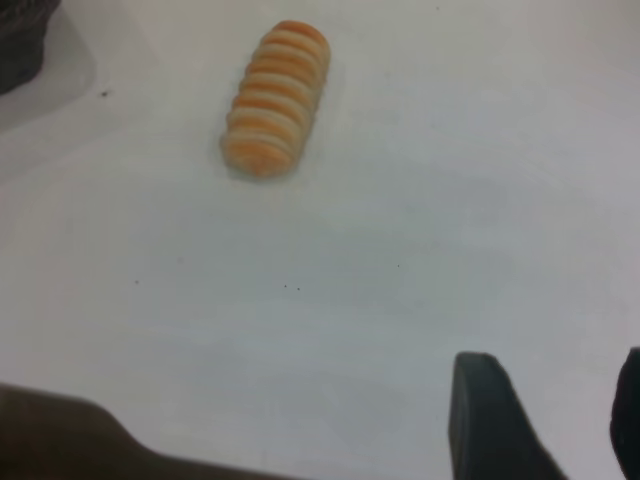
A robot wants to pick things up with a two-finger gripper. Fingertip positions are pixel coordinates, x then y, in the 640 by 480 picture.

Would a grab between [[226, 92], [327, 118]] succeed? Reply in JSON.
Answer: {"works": true}

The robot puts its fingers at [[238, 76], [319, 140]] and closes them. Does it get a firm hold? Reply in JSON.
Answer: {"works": true}

